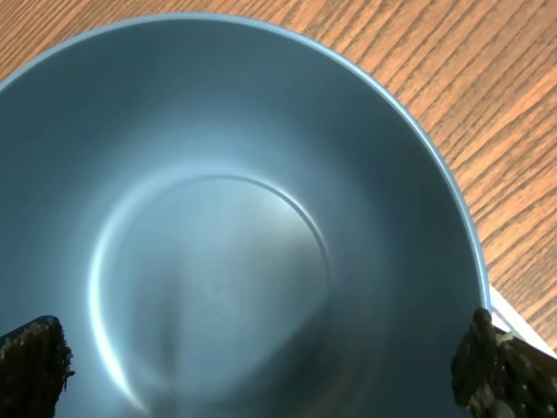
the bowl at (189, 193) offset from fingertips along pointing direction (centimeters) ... 9.1
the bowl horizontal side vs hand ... left
